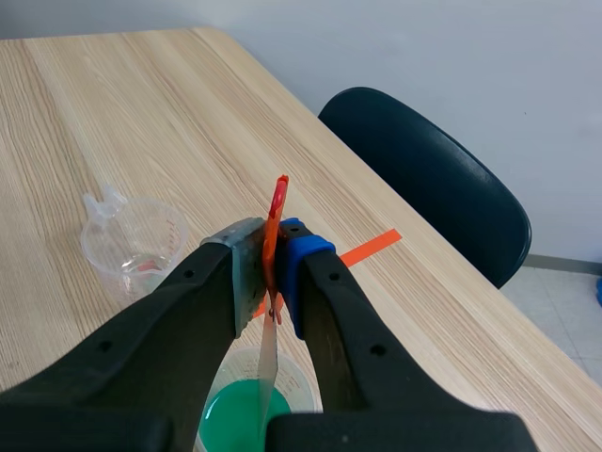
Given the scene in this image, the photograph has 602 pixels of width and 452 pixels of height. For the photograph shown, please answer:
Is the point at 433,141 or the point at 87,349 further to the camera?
the point at 433,141

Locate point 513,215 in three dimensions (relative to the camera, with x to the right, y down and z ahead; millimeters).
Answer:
(303, -13, 537)

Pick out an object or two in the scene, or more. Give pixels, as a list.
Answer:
- orange clip (277, 212)

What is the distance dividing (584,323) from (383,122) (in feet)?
4.793

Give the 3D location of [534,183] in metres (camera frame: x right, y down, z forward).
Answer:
(0.772, -0.138, 1.235)

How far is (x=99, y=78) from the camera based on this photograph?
63.3cm

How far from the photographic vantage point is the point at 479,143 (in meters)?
1.109

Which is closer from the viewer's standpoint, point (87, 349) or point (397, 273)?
point (87, 349)

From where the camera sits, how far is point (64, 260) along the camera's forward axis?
407 mm

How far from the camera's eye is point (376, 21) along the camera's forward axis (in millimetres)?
839

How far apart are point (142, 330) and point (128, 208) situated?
340 millimetres

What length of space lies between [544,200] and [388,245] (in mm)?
1072

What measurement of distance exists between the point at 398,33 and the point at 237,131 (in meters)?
0.505

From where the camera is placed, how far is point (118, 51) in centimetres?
70.1

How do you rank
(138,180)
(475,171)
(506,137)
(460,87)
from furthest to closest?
(506,137), (460,87), (475,171), (138,180)

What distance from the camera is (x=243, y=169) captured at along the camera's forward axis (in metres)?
0.563

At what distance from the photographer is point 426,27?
851 millimetres

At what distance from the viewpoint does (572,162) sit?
1.168 metres
